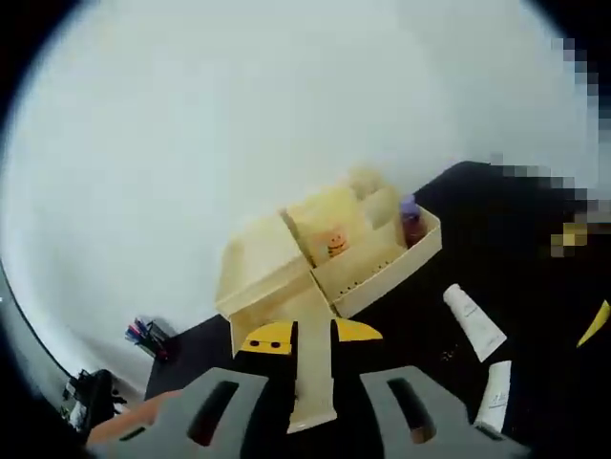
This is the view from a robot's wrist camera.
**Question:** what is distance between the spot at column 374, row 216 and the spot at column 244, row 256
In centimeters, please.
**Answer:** Looks like 24.7 cm.

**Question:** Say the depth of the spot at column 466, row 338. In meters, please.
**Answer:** 0.166 m.

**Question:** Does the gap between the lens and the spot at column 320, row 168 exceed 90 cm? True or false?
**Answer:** false

